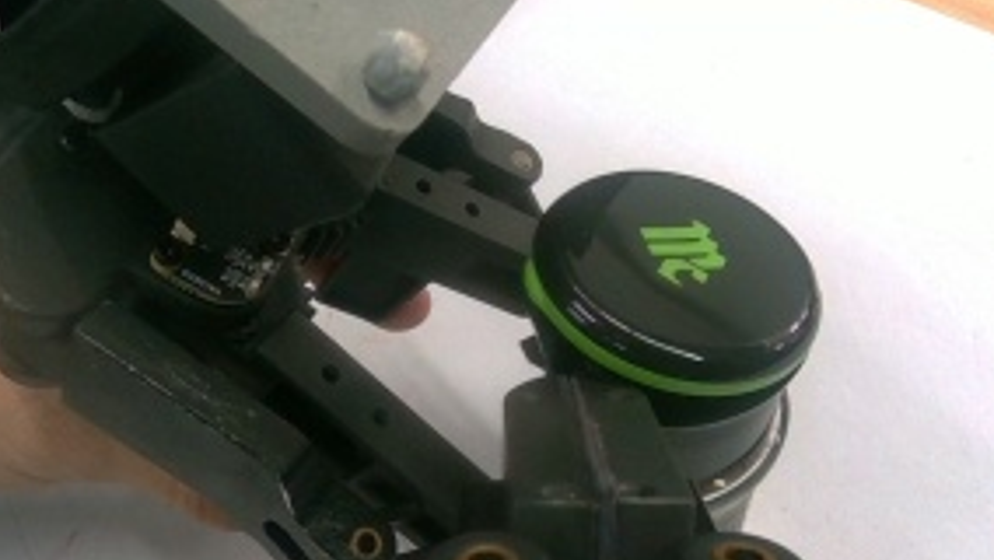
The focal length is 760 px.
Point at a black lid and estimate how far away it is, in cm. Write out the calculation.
Location: (666, 271)
Edges: (536, 237), (812, 329)
Size in pixels = √((812 − 536)² + (329 − 237)²) = 291 px
True size ≈ 4.0 cm
Depth = focal length × true size / size in pixels = 760 × 4.0 / 291 = 10.4 cm
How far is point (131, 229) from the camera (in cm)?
8.4
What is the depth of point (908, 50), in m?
0.296
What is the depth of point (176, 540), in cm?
21.8
